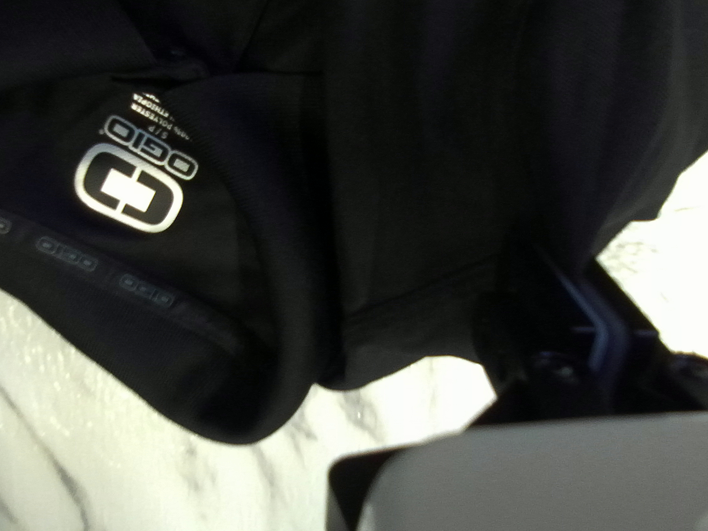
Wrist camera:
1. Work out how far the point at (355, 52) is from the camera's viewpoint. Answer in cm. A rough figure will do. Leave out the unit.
18
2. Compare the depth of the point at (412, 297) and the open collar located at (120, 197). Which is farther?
open collar located at (120, 197)
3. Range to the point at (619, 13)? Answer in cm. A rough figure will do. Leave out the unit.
15
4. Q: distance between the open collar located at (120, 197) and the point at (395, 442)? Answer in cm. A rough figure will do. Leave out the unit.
15
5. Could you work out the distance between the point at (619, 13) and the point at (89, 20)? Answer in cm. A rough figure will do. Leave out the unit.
14
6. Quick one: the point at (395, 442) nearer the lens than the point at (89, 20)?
No.
